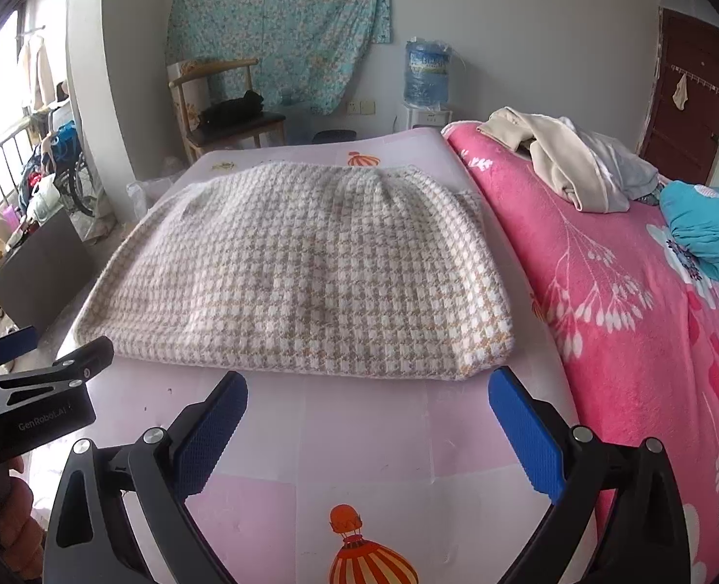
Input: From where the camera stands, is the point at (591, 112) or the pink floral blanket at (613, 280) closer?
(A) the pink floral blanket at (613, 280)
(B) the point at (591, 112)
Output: A
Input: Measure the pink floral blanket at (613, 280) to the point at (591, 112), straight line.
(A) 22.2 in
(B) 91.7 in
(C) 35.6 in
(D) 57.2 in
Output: B
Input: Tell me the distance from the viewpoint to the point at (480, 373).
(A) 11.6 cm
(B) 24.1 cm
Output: B
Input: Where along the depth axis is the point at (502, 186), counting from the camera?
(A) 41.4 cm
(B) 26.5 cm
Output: A
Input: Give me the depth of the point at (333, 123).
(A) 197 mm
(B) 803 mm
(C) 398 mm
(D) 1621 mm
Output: D
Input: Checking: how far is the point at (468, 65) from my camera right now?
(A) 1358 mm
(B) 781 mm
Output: A
